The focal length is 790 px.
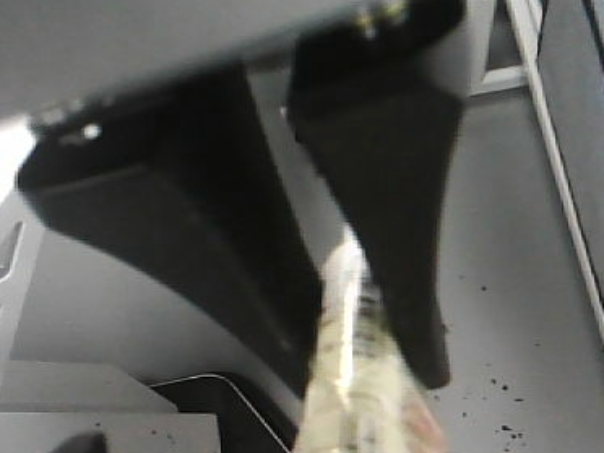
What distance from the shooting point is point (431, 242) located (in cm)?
11.4

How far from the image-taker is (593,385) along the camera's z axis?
1.028 metres

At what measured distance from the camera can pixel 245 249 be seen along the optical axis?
119mm

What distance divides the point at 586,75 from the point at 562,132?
10.1cm

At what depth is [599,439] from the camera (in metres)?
1.001

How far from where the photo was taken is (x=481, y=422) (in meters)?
1.031

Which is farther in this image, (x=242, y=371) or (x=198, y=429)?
(x=242, y=371)

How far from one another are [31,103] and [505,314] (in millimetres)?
1071

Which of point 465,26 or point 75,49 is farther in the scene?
point 465,26

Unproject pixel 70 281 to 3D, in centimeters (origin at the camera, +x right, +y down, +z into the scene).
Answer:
(-33.9, 8.3, 120.8)

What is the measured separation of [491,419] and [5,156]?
748 mm

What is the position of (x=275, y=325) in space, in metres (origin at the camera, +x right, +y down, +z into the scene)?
(-0.004, 0.016, 0.127)

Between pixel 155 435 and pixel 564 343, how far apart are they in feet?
1.895

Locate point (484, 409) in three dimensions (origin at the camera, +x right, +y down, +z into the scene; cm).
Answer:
(24.4, 24.5, 103.7)

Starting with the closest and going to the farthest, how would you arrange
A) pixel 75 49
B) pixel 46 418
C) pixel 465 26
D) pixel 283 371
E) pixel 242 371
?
1. pixel 75 49
2. pixel 465 26
3. pixel 283 371
4. pixel 46 418
5. pixel 242 371

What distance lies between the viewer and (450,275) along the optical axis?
1122 millimetres

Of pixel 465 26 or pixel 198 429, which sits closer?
pixel 465 26

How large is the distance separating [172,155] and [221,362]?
1.043 metres

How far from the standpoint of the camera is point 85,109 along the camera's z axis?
10.1 cm

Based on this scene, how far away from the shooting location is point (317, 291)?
15.0 cm

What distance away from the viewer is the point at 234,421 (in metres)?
0.979

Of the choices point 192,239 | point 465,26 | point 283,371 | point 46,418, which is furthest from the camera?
point 46,418

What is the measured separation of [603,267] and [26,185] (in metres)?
0.603
